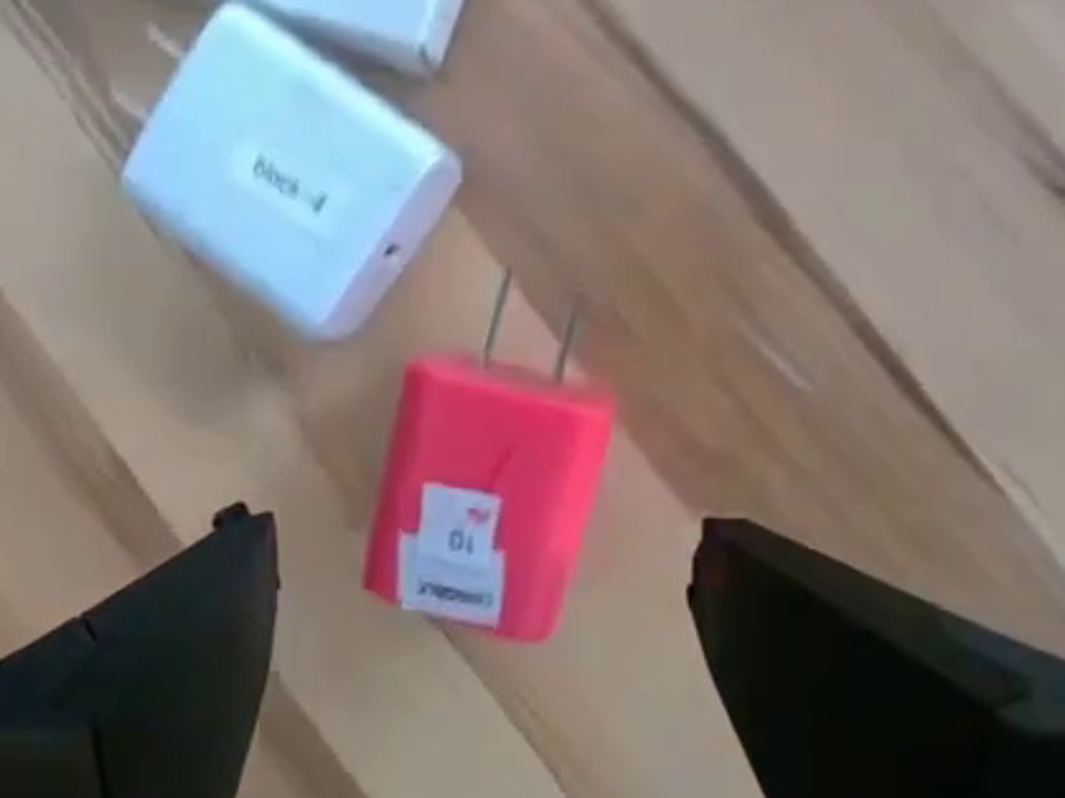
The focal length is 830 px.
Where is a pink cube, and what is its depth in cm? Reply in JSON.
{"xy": [507, 499], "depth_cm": 12.3}
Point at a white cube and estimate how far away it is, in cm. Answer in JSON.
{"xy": [288, 169], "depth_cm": 12.9}
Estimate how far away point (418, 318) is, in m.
0.156
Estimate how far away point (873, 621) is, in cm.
7.2
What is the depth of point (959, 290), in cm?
13.5
